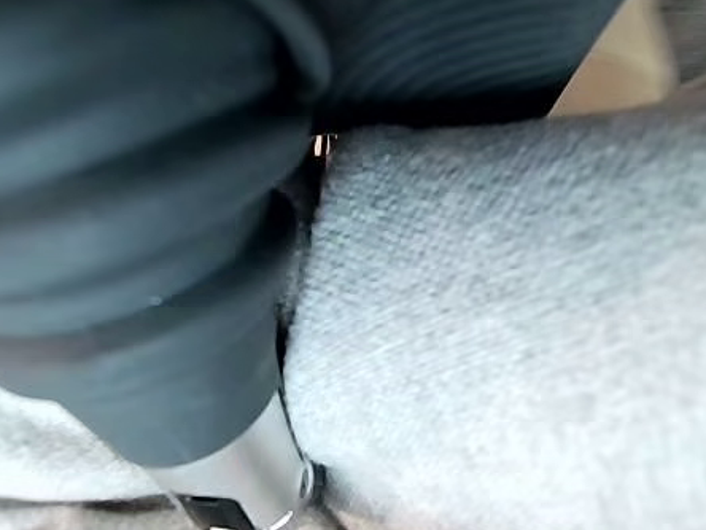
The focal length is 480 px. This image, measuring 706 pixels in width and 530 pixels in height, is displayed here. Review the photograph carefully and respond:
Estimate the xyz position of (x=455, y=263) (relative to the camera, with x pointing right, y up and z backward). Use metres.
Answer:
(0.015, 0.000, -0.070)

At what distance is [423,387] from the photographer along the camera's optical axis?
69 millimetres

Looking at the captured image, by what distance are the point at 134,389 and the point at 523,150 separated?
0.202ft

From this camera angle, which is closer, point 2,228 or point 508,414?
point 2,228

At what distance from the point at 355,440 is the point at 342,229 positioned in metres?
0.03

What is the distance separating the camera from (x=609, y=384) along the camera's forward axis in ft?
0.21

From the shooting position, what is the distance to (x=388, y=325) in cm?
6.9

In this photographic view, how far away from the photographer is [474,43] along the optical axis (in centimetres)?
7.1

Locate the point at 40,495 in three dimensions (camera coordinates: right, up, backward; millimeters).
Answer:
(-59, -44, -84)

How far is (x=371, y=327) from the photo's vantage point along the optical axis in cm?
6.8

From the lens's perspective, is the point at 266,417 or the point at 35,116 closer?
the point at 35,116

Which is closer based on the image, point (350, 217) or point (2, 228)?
point (2, 228)

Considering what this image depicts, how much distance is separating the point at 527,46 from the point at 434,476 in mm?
64

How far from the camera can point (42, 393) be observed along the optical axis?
5.8 cm

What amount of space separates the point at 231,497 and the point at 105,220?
51 mm

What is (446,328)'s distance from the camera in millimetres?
70

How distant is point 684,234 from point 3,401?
99 millimetres

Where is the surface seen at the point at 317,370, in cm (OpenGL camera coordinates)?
(-0.5, -1.6, -7.0)

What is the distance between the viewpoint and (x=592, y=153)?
0.218ft

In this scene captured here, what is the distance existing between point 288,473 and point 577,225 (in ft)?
0.20

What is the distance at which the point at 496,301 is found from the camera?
6.9 centimetres
